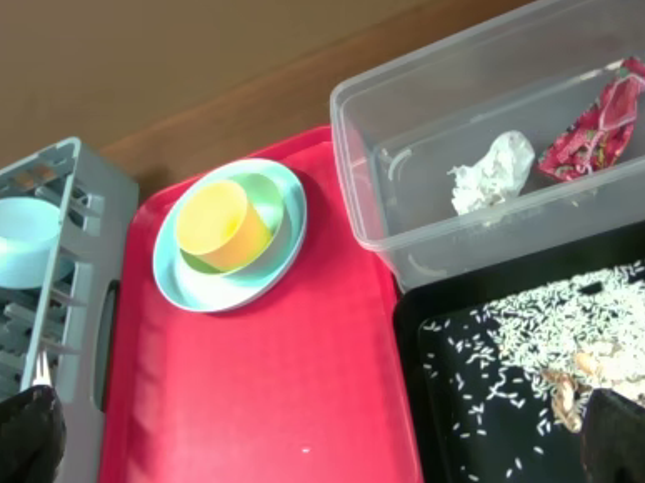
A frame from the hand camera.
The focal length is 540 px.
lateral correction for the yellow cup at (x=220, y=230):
Left 3.6 inches
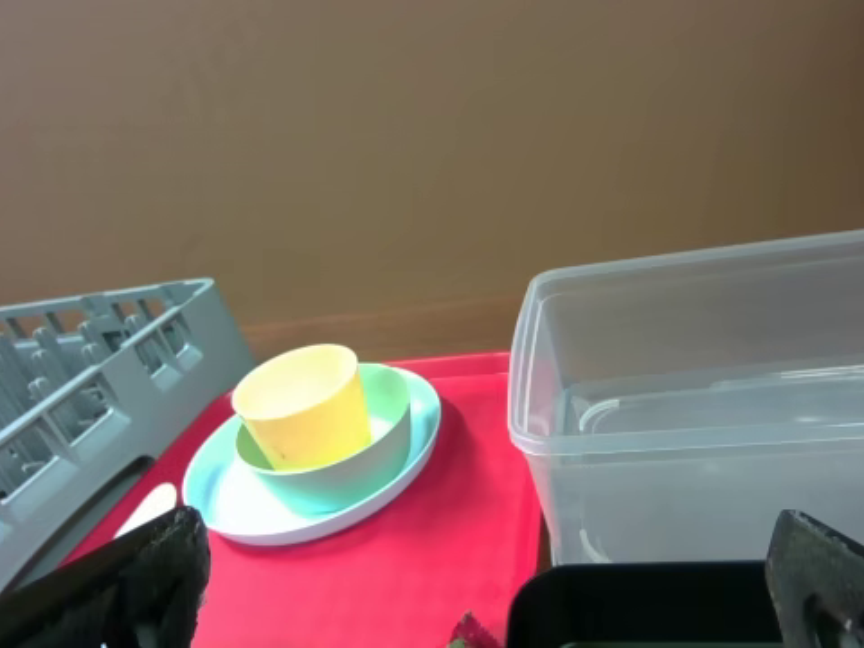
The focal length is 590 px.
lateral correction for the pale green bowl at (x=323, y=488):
Left 3.9 inches
